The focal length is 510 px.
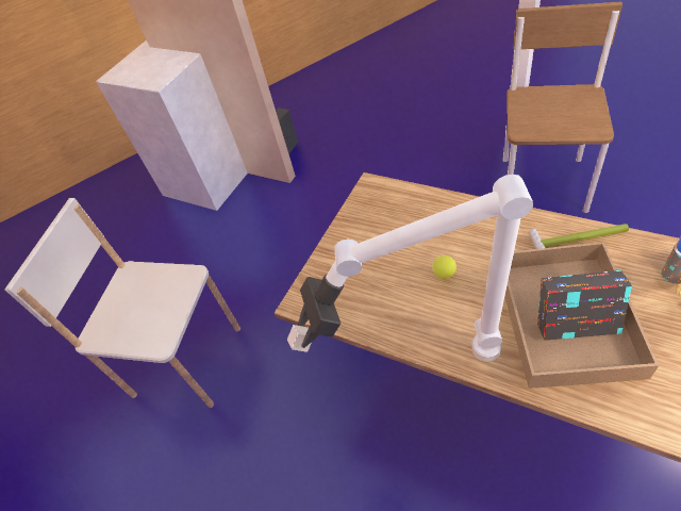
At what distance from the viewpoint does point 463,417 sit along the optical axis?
79.19 inches

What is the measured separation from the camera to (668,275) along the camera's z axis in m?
1.46

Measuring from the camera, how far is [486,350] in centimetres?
139.0

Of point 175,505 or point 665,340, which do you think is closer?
point 665,340

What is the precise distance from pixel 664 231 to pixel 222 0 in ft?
7.47

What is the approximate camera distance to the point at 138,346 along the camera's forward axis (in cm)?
191.0

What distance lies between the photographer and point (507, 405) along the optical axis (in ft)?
6.61

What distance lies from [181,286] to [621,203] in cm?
213.4

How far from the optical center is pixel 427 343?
147.3 centimetres

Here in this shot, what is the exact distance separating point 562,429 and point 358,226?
108.5cm

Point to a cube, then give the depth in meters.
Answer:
(298, 338), 1.278 meters

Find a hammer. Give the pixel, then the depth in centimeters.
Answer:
(575,236), 159.7 centimeters

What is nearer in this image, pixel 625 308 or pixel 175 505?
pixel 625 308

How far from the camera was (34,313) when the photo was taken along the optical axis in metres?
1.76

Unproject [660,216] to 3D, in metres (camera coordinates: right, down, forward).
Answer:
(1.538, -0.187, 2.471)

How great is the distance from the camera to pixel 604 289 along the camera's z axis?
1292 mm

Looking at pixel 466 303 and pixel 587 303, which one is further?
pixel 466 303

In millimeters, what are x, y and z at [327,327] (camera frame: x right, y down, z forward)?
(-31, 167, 1192)

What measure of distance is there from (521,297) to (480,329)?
252mm

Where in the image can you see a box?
(583, 305)
